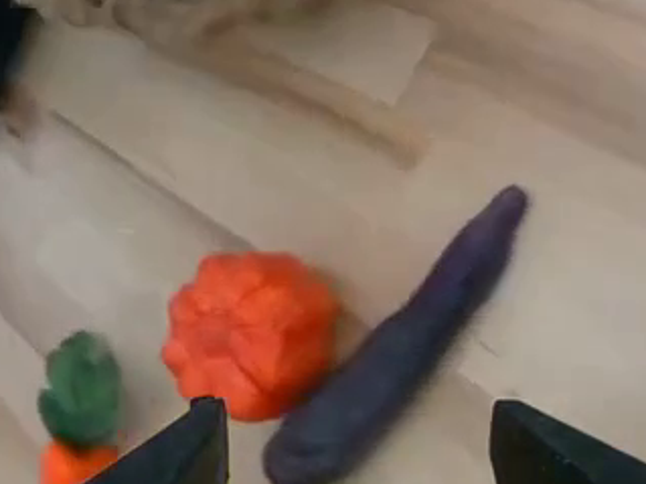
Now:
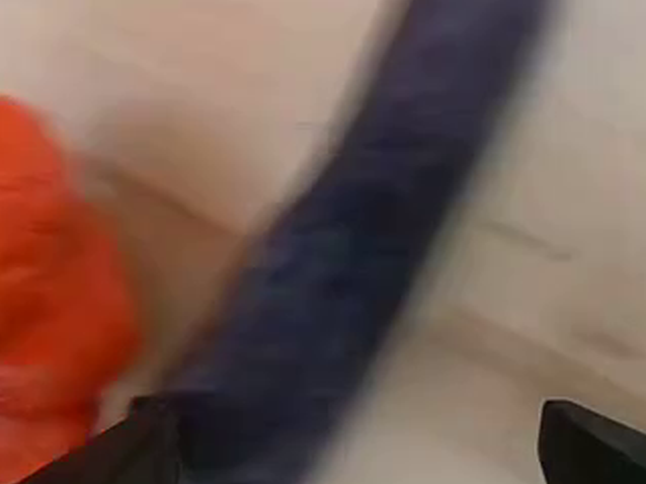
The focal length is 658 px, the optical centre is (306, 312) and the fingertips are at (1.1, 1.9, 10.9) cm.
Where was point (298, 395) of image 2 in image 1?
[385, 393]
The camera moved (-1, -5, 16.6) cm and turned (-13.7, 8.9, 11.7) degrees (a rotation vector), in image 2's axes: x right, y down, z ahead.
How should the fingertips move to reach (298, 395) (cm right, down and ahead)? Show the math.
Same point in image 1: (385, 393)
Lens distortion: small
With the camera's turn undone = (385, 393) rotated by (13.7, -8.9, -11.7) degrees = (281, 228)
Parallax in y = 228 - 395 = -167 px
Pixels from centre = 228 - 312 = -84 px
Depth = (focal length * move down - pixels from centre * move ahead) / parallax = (658 * (-5) - (-84) * 16.6) / (-167) = (-3290 - (-1394.4)) / (-167) = -1895.6 / (-167) = 11.4 cm
Right of the camera = (x - centre x) * depth / focal length = (298 - 306) * 11.4 / 658 = -0.1 cm
Down from the camera = (y - centre y) * depth / focal length = (395 - 312) * 11.4 / 658 = 1.4 cm
From the fingertips = (right, down, depth) - fingertips = (-0.1, 1.4, 11.4) - (1.1, 1.9, 10.9) = (-1.2, -0.5, 0.5) cm
If I closed now, would that point be between the fingertips? maybe
